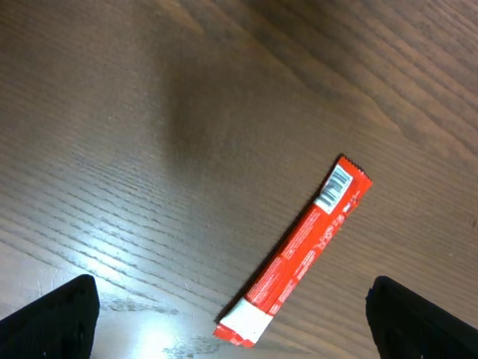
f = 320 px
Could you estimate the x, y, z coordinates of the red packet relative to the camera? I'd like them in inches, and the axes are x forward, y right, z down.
(9.1, 0.3, 4.1)
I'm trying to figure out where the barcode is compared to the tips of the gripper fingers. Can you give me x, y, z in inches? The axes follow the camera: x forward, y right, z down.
(5.4, 3.1, -1.3)
